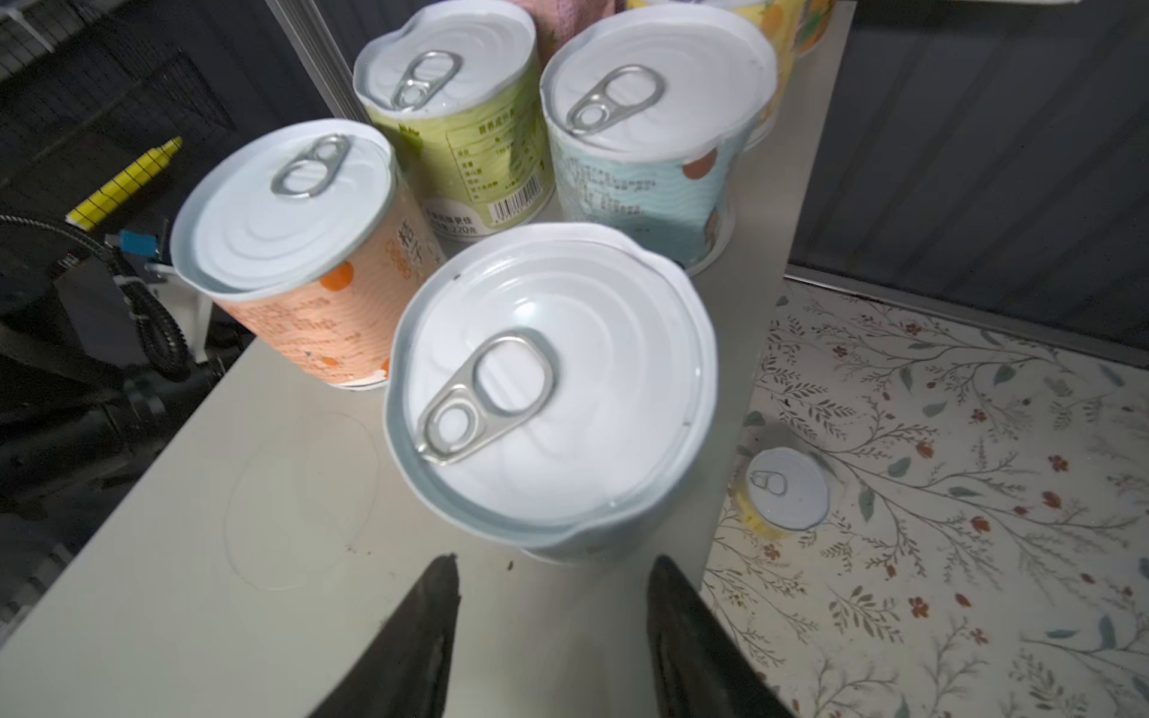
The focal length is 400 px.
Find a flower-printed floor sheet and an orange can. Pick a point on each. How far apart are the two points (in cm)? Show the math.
Flower-printed floor sheet: pixel (959, 599), depth ≈ 37.8 cm
Orange can: pixel (301, 233), depth ≈ 12.5 cm
Difference across the image ≈ 52.6 cm
Depth difference = 37.8 − 12.5 = 25.3 cm
Total distance = √(difference across the image² + depth difference²) = √(52.6² + 25.3²) = 58.4 cm
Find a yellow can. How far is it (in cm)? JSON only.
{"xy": [449, 76], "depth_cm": 15.3}
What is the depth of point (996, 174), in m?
0.40
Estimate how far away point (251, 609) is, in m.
0.14
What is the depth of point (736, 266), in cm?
16.6
